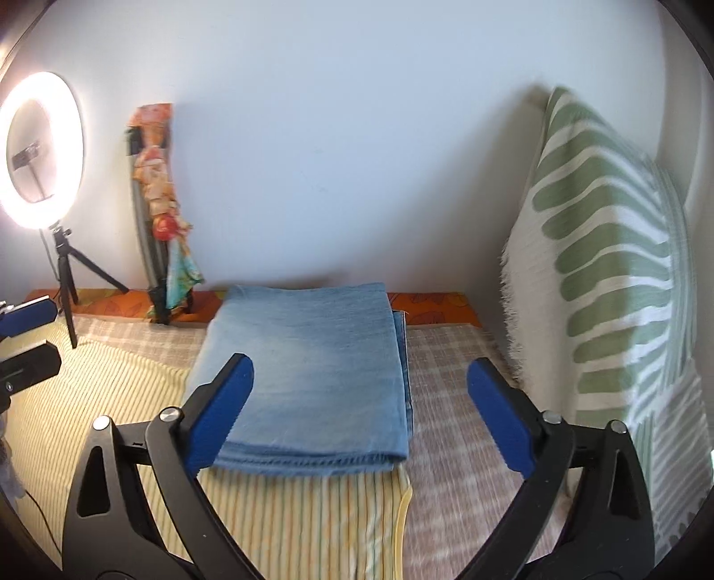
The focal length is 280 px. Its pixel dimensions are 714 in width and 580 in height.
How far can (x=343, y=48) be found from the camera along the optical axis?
25.0 centimetres

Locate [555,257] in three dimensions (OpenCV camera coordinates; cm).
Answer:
(26.2, -3.1, 28.7)

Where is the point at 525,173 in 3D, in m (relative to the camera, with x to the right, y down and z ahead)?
(0.292, -0.184, 0.377)

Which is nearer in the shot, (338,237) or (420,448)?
(420,448)

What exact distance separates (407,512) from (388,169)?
0.430 meters

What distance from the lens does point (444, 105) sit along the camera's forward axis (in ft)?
1.006

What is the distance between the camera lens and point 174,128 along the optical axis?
0.277m

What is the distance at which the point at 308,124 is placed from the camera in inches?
12.27

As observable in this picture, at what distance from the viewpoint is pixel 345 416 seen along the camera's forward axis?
23.8cm

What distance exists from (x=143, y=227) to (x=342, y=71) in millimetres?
338

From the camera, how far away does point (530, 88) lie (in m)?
0.281

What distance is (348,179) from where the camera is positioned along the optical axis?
36.6 cm

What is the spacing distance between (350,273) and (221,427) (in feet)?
1.284

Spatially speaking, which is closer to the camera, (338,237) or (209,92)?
(209,92)

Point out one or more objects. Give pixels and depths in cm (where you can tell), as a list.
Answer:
- checked cloth (446,379): 34.7 cm
- folded pants (308,357): 30.2 cm
- yellow striped sheet (290,513)
- lit ring light (45,82)
- green-and-white pillow (612,267)

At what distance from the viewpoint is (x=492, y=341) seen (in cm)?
41.4

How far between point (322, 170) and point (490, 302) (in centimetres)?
42.4

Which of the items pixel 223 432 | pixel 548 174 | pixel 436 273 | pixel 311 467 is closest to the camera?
pixel 223 432
